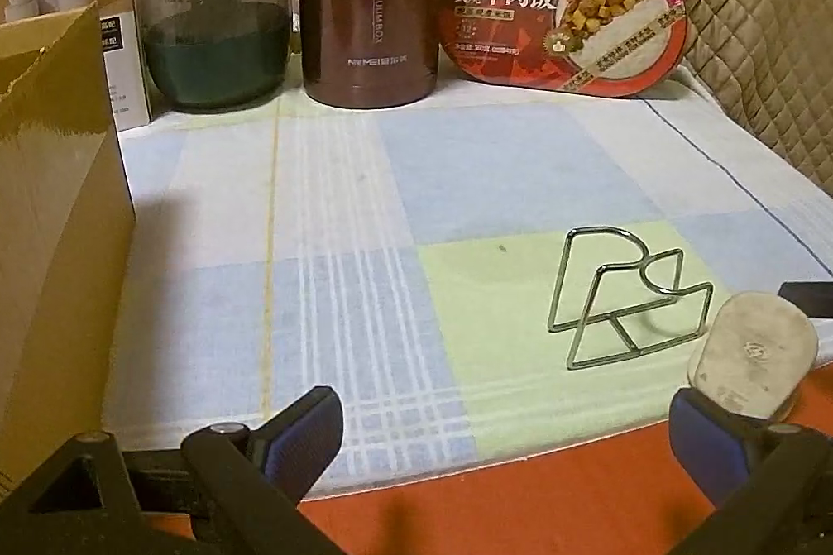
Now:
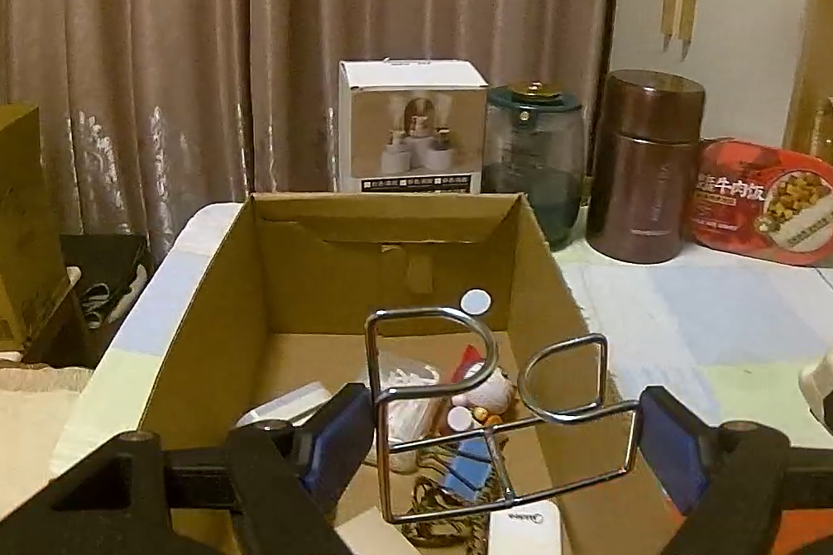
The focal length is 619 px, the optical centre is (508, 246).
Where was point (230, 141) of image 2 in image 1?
hidden
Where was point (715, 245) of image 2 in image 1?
[492, 78]
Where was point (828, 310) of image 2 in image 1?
[660, 152]
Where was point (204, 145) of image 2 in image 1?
out of view
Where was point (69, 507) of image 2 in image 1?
on the gripper
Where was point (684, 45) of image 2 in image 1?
out of view
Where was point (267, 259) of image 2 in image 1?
out of view
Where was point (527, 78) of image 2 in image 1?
out of view
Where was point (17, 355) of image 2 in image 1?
out of view
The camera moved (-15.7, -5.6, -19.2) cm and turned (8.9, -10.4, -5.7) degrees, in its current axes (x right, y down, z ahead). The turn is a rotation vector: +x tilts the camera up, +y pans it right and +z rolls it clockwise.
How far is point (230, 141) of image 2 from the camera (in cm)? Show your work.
In image 1: hidden, so can't triangulate
Depth by eye ≈ 145.8 cm
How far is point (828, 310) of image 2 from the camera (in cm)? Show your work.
In image 1: (660, 152)
Lens distortion: too large to triangulate
Depth by eye ≈ 59.9 cm
